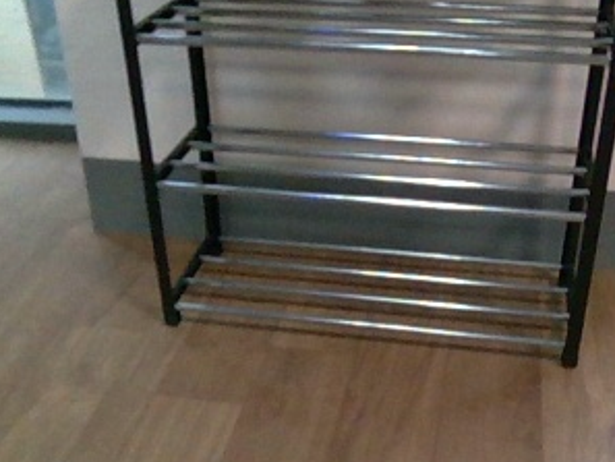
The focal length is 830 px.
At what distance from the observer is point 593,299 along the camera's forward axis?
1.087 m

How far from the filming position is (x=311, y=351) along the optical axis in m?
0.991

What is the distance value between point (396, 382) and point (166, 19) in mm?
504

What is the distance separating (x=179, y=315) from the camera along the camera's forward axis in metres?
1.065

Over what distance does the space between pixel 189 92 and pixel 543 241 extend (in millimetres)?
556

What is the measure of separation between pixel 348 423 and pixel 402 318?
0.754 ft

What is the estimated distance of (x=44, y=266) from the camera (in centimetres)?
119.9

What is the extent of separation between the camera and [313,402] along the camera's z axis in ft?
2.961

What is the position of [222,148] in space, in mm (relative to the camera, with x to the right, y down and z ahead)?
(-121, -117, 1217)

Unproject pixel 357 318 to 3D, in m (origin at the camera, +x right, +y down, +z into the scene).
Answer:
(0.065, 0.114, 1.062)

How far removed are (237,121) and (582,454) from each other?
0.687 meters

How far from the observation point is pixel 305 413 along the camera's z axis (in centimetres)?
88.4

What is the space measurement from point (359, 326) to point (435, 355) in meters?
0.103

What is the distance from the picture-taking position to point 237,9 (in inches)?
43.26

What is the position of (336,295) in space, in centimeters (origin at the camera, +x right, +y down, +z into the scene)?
(3.9, 8.6, 108.4)

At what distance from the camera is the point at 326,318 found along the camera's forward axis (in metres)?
1.054

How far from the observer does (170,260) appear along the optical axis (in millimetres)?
1215
